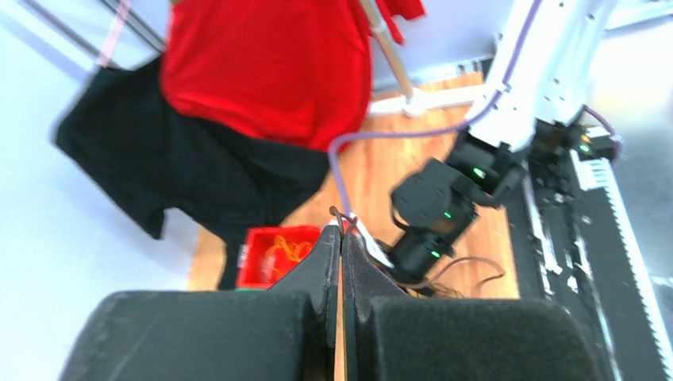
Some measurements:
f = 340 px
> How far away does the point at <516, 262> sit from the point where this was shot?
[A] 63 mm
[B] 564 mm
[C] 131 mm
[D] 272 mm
[B] 564 mm
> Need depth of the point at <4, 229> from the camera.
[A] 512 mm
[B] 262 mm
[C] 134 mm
[A] 512 mm
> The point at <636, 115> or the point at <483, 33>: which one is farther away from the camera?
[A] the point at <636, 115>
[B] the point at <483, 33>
[B] the point at <483, 33>
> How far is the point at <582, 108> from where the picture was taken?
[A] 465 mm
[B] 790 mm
[A] 465 mm
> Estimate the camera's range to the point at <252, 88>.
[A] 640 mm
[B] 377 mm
[A] 640 mm
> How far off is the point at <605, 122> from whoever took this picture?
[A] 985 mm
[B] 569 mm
[B] 569 mm
